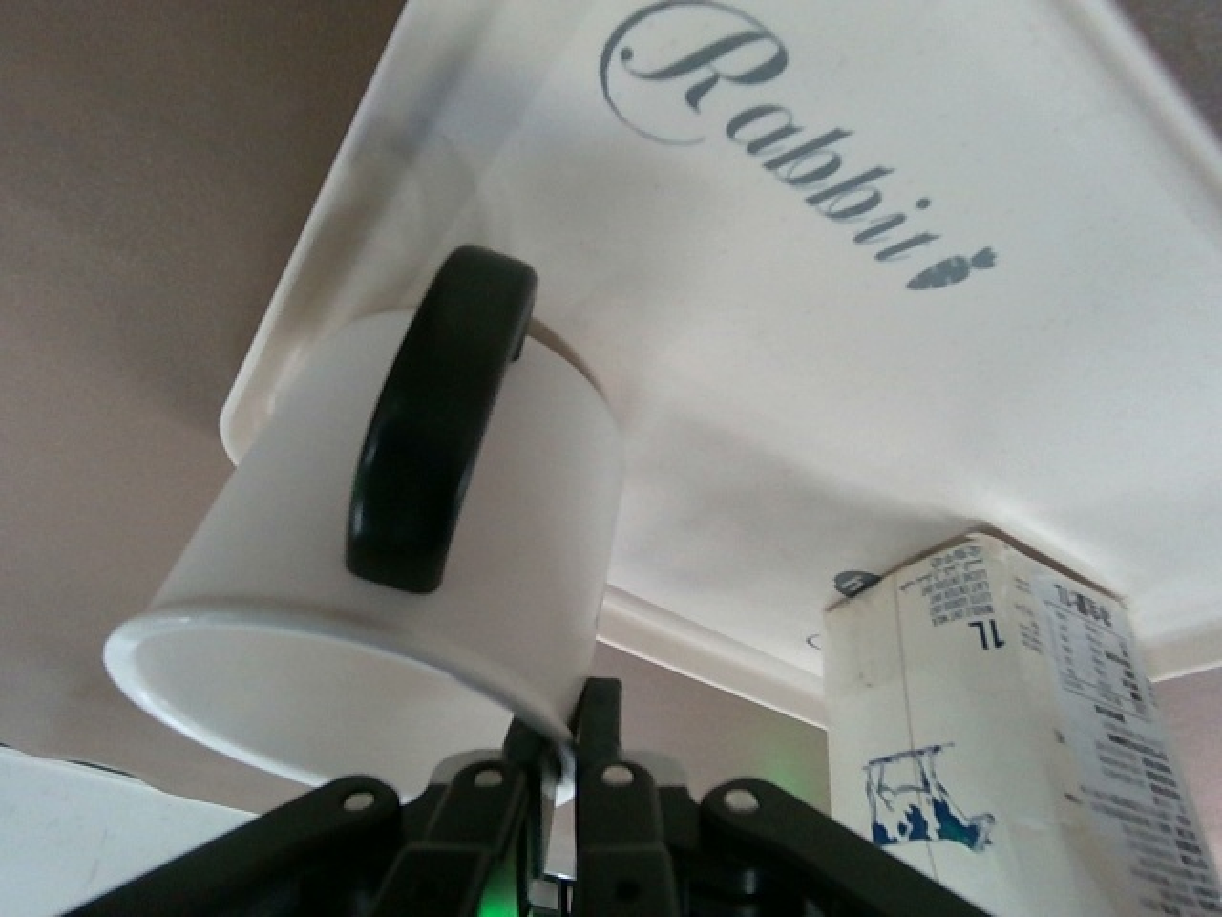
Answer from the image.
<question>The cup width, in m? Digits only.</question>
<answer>0.080</answer>
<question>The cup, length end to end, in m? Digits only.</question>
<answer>0.119</answer>
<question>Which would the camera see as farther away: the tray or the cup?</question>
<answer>tray</answer>
